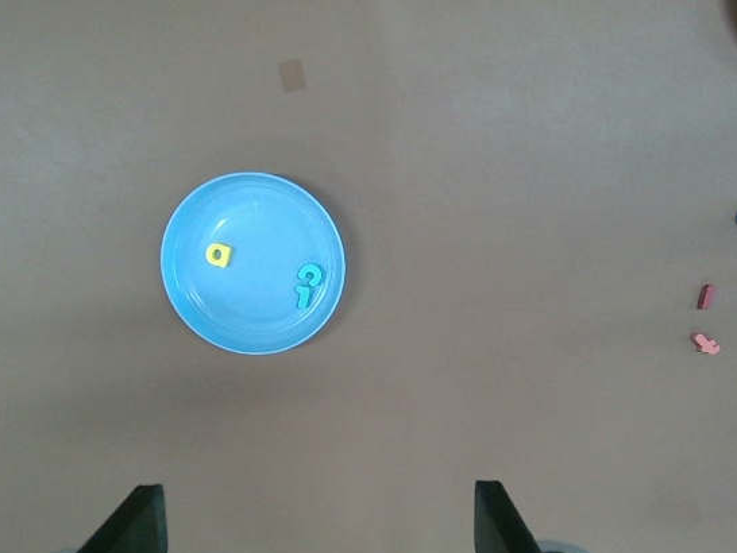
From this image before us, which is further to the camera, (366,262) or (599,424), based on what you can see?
(599,424)

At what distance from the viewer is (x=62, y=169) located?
55.7 cm

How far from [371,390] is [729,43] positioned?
526 mm

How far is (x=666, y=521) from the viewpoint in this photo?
650 millimetres

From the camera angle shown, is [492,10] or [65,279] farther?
[65,279]

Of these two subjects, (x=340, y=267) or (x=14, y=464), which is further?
(x=14, y=464)

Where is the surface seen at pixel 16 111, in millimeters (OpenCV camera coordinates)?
(-371, -174, 546)

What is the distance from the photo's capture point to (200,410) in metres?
0.609

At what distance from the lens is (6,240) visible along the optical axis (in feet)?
1.865

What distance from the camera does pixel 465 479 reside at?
633 millimetres

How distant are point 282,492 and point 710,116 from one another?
2.112ft

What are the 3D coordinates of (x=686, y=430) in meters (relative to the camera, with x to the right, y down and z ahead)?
(0.384, 0.187, 0.629)

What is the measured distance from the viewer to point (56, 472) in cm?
61.9

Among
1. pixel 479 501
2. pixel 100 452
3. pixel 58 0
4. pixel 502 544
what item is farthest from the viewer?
pixel 100 452

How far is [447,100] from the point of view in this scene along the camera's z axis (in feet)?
1.821

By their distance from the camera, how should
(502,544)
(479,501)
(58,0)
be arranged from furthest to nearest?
(58,0), (479,501), (502,544)

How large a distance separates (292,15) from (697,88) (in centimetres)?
42.8

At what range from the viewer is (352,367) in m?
0.604

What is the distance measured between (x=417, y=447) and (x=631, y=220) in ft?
1.164

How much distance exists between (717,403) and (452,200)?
15.92 inches

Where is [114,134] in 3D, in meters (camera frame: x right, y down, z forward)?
(-0.270, -0.151, 0.552)

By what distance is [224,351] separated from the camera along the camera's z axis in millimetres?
597

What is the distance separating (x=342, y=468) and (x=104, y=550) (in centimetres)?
54.5
